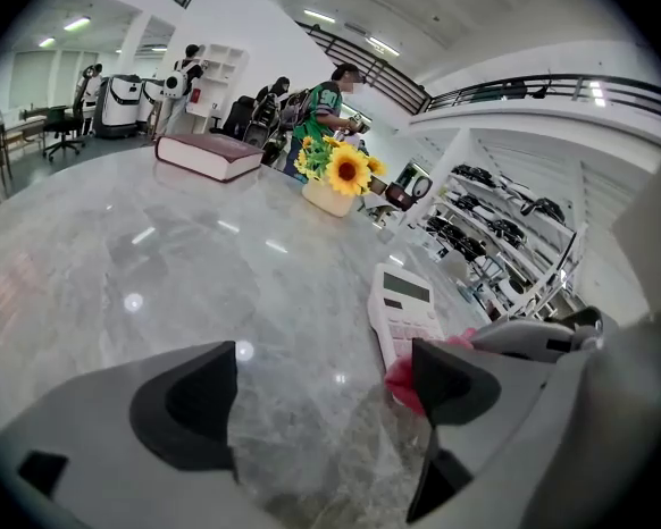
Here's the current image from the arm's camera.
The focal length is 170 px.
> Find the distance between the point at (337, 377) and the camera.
11.7 cm
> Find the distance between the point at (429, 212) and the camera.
250.5 cm
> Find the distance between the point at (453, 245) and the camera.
179.8 cm
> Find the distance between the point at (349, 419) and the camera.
9.5 cm
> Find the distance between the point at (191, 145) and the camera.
19.4 cm
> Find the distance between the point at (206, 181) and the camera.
22.1 cm
